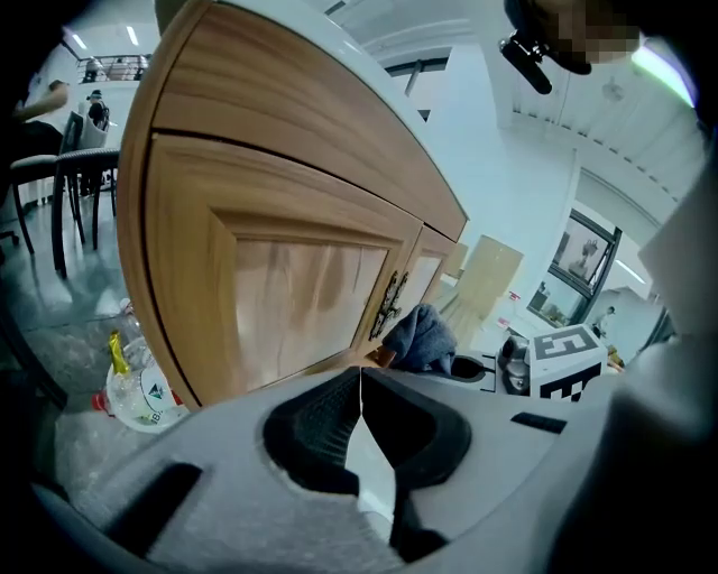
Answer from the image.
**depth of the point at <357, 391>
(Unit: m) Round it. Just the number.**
0.09

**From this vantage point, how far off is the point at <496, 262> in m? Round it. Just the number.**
1.85

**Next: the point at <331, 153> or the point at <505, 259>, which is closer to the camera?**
point at <331, 153>

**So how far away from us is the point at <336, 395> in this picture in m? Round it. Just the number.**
0.08

